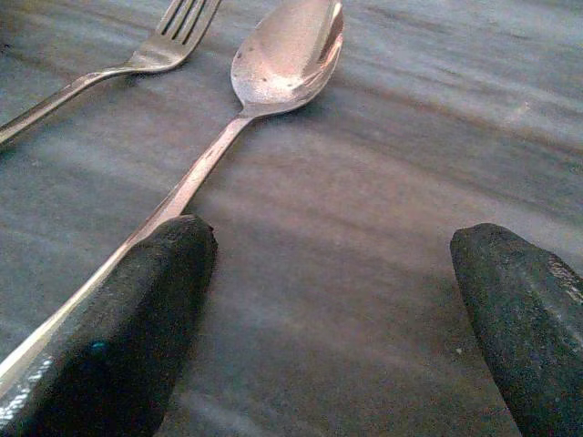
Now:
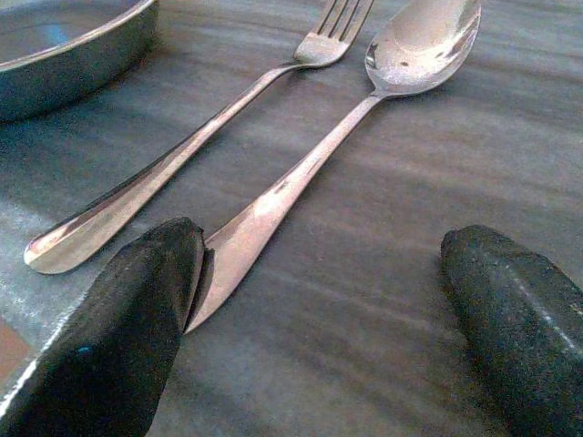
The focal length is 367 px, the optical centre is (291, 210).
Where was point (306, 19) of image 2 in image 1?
[161, 15]
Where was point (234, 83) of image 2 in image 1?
[51, 86]
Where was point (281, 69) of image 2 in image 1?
[107, 72]
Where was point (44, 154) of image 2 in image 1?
out of view
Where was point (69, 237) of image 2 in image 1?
out of view
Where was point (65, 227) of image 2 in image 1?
out of view
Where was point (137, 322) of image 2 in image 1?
on the gripper
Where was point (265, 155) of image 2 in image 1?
[54, 176]
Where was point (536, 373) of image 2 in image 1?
on the gripper
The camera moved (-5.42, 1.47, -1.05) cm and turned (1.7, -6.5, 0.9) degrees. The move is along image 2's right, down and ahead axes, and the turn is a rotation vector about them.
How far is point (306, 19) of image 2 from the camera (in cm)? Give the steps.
In image 1: (161, 15)
Lens distortion: small
Corrected for the turn = (161, 15) rotated by (-1.7, 6.5, -0.9) degrees = (205, 36)
Parallax in x = 205 - 306 = -101 px
Pixels from centre = 205 - 291 = -86 px
Depth = (focal length · move right - pixels from centre · move ahead) / parallax = (367 · (-5.42) - (-86) · (-1.05)) / (-101) = (-1989.14 - 90.3) / (-101) = -2079.44 / (-101) = 20.6 cm
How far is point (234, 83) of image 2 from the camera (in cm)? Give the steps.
In image 1: (51, 86)
Lens distortion: small
Corrected for the turn = (51, 86) rotated by (-1.7, 6.5, -0.9) degrees = (107, 109)
Parallax in x = 107 - 234 = -127 px
Pixels from centre = 107 - 291 = -184 px
Depth = (focal length · move right - pixels from centre · move ahead) / parallax = (367 · (-5.42) - (-184) · (-1.05)) / (-127) = (-1989.14 - 193.2) / (-127) = -2182.34 / (-127) = 17.2 cm
